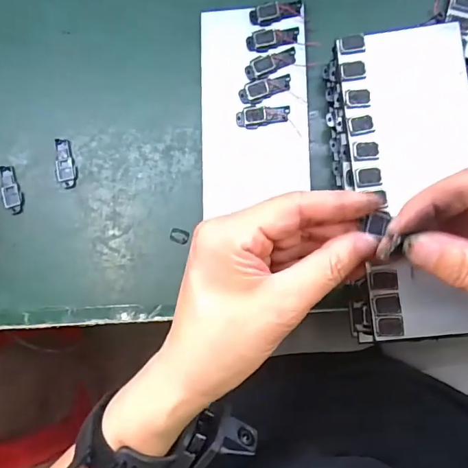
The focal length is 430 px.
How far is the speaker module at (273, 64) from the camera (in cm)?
32.8
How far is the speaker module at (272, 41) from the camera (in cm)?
33.0
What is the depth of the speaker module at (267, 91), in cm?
32.6
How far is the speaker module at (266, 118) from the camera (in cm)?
32.5
